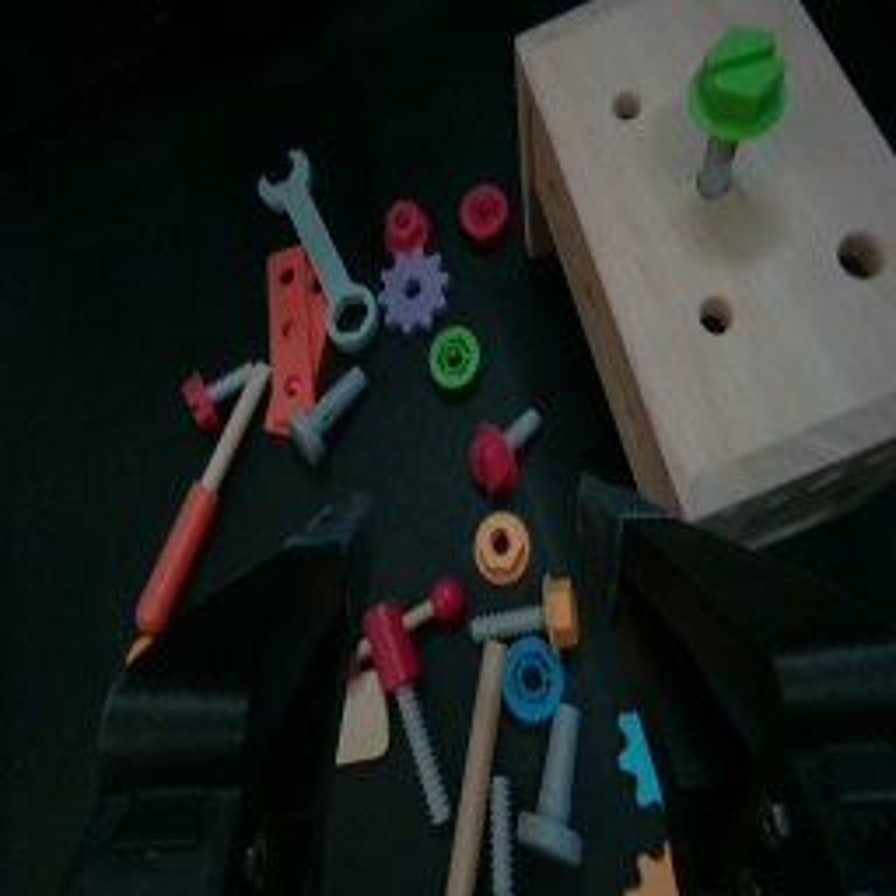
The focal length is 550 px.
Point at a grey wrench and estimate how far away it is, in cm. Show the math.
Location: (316, 246)
Edges: (285, 181), (365, 344)
Apparent size = sqrt((365 - 285)**2 + (344 - 181)**2) = 182 px
True size ~ 12.5 cm
Depth = focal length * true size / apparent size = 550 * 12.5 / 182 = 37.8 cm
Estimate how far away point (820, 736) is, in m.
0.071
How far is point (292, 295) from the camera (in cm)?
38.4
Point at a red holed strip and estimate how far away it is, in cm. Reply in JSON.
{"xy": [288, 302], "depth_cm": 38.3}
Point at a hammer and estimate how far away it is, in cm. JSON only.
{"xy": [190, 526], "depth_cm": 33.9}
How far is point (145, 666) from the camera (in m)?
0.075
